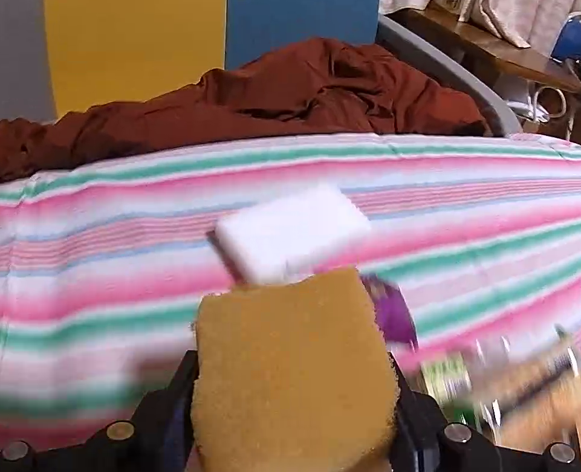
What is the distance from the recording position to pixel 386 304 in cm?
19.6

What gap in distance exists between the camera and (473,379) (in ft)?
0.533

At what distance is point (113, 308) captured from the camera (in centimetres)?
20.3

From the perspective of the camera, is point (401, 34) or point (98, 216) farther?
point (401, 34)

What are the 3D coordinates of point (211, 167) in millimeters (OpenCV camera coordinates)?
(-65, -57, 300)

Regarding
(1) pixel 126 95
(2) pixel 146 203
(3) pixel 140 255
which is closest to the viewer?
(3) pixel 140 255

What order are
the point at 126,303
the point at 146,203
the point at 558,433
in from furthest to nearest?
the point at 146,203 > the point at 126,303 > the point at 558,433

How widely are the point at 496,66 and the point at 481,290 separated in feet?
2.370

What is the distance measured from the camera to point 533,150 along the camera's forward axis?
1.466ft

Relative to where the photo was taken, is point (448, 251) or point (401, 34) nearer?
point (448, 251)

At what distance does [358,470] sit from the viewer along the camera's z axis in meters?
0.078

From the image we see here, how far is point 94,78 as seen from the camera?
64.5 centimetres

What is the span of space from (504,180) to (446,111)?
0.714 feet

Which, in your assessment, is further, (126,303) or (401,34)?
(401,34)

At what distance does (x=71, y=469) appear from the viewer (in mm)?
59

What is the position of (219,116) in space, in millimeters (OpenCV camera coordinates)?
(-68, -116, 343)

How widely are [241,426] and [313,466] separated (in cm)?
2.0

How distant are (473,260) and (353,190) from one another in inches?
4.55

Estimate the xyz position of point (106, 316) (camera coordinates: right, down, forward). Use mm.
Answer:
(-109, 47, 198)

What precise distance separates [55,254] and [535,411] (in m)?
0.309

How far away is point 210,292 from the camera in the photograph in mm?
222

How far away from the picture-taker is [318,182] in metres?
0.308

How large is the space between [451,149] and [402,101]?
0.213 metres
